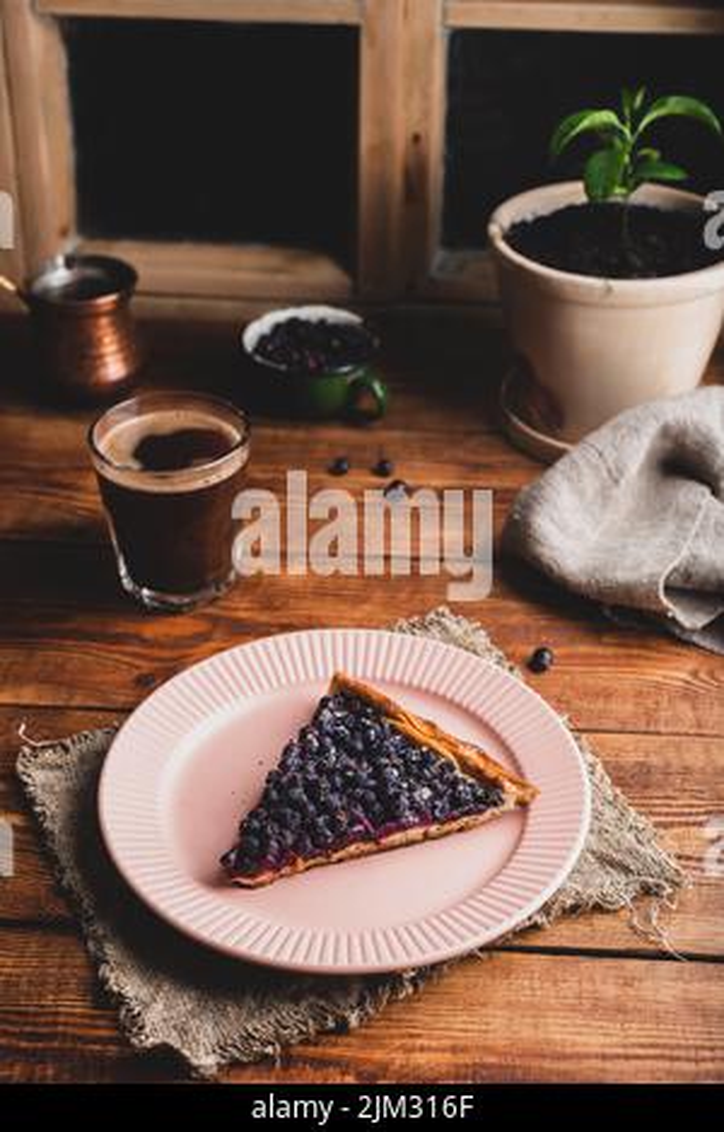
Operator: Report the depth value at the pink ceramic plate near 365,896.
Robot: 92 centimeters
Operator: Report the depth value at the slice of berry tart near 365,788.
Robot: 95 centimeters
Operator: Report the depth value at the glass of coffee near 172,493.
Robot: 108 centimeters
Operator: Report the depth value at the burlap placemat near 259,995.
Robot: 89 centimeters
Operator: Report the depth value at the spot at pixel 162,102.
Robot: 138 centimeters
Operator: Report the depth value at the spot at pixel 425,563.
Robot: 116 centimeters
